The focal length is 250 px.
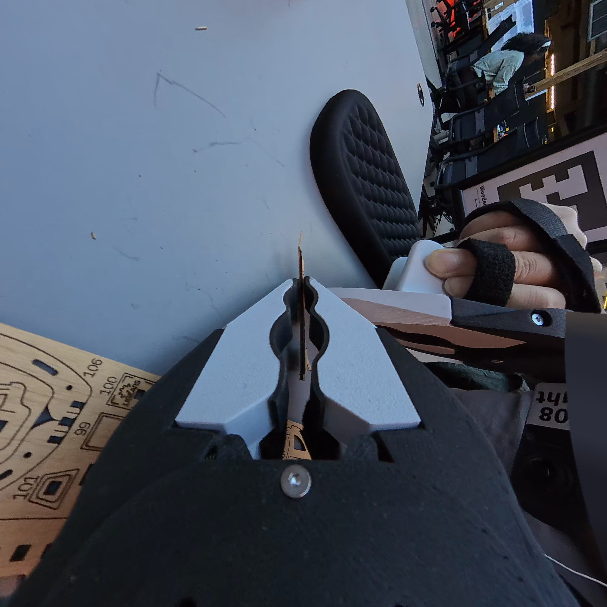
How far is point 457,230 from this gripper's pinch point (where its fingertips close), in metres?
0.665

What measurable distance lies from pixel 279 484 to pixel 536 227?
0.188 meters

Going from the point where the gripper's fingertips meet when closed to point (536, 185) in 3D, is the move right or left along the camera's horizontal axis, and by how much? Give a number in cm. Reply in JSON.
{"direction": "right", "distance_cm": 50.2}

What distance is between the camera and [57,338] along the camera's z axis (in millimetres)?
75

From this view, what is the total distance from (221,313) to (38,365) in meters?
0.060

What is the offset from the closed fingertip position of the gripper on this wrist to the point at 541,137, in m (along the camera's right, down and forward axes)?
(1.761, -1.216, 1.730)

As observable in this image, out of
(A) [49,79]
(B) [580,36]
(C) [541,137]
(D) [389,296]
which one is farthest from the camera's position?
(B) [580,36]

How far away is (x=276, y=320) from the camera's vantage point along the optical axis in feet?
0.327

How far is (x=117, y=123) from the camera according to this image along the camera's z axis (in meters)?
0.091

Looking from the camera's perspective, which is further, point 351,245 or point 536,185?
point 536,185

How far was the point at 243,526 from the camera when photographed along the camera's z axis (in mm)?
44

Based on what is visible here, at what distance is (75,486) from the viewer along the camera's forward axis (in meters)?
0.073

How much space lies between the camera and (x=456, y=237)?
65.9 centimetres

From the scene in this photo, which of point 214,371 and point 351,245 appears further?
point 351,245

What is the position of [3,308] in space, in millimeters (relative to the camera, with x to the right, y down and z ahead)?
(-80, 1, 68)

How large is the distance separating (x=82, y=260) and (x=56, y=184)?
0.077 ft

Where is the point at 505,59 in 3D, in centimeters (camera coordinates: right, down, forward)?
(218.9, -263.6, 275.3)

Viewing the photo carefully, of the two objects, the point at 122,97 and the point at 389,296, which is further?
the point at 389,296

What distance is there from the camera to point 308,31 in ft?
0.618

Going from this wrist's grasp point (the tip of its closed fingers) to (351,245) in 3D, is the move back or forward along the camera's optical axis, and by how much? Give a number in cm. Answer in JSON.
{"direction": "forward", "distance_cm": 5.7}

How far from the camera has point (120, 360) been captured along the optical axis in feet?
0.283

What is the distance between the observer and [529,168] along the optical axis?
556 millimetres

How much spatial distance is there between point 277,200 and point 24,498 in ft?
0.495

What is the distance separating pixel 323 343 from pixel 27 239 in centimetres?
9.4

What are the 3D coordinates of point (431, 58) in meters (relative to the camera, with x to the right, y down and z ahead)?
(1.912, -3.675, 3.818)

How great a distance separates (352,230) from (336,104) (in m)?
0.093

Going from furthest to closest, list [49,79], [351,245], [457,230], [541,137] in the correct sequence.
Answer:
[541,137], [457,230], [351,245], [49,79]
